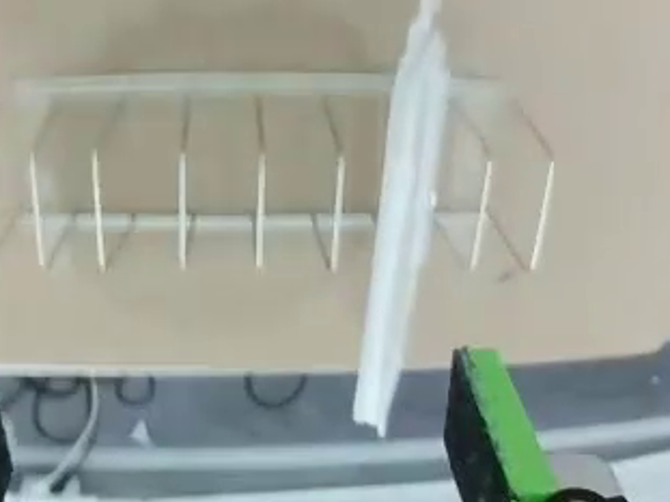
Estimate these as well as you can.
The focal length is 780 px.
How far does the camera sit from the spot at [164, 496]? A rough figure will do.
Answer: About 1.70 m.
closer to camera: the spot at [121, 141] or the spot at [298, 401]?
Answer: The spot at [121, 141].
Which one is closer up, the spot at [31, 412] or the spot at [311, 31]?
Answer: The spot at [311, 31].
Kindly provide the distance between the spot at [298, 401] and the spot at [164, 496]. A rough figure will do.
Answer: About 0.38 m.
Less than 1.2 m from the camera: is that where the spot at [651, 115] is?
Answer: Yes.
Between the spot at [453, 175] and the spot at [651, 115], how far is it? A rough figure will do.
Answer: About 0.14 m.
